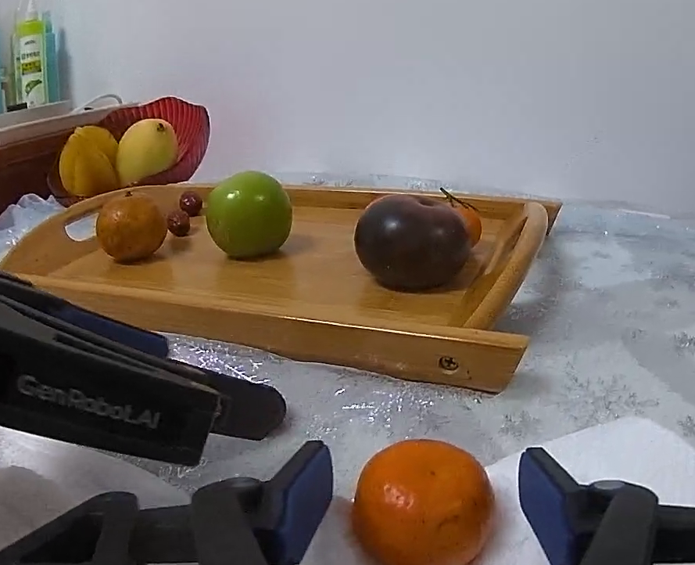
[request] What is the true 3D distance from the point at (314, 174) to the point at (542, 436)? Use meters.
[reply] ~0.622 m.
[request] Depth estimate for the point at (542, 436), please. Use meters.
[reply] ~0.209 m.
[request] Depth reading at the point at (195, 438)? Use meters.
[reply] ~0.138 m.
